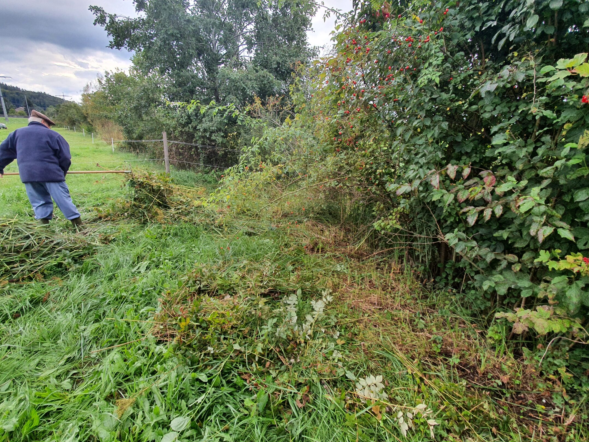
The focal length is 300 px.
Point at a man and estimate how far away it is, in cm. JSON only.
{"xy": [39, 167], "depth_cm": 387.3}
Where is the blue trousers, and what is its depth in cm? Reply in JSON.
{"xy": [50, 196], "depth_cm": 412.2}
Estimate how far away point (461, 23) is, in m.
2.572
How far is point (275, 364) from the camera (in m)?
2.457
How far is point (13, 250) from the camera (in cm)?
334.4
